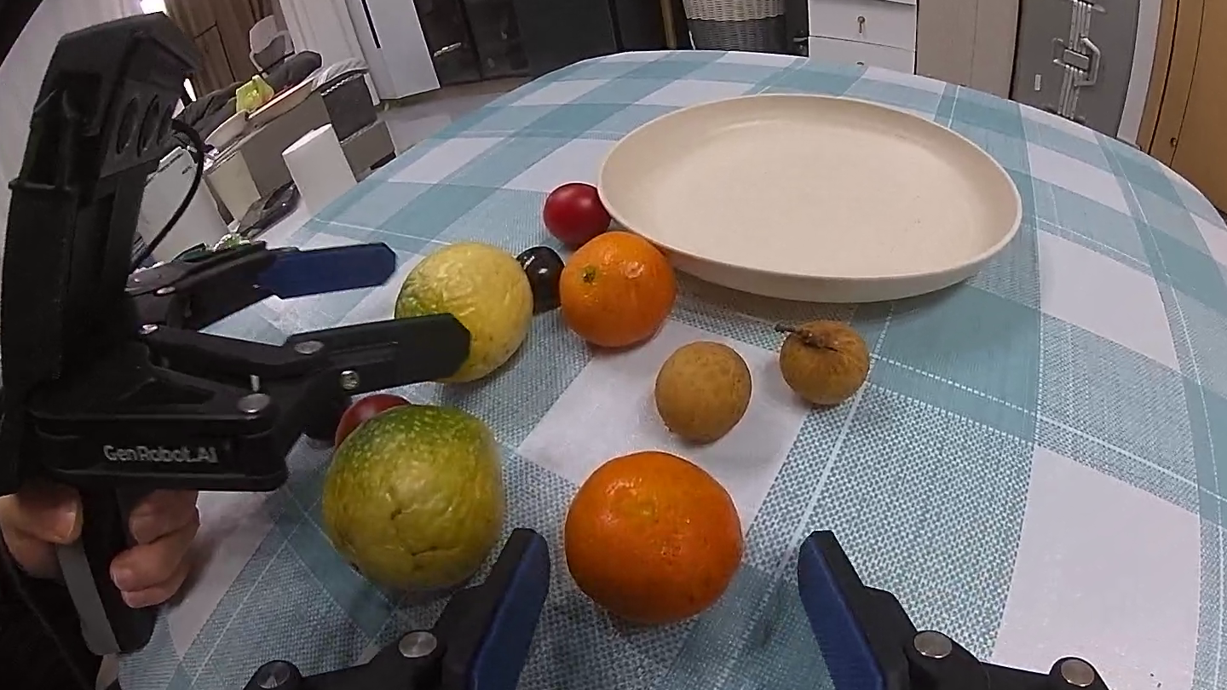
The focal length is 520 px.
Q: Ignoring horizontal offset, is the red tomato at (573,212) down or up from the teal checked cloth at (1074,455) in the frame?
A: Up.
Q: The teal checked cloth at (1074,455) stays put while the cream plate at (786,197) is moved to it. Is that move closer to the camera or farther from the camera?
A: Closer.
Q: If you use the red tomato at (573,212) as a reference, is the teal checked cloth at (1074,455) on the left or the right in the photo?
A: Right.
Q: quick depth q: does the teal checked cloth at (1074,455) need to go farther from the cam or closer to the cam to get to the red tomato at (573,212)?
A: Farther.
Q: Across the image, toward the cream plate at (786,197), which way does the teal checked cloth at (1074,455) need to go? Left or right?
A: Left.
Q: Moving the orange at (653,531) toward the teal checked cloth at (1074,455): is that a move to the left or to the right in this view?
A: Right.
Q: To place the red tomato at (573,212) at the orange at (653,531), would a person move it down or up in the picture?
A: Down.
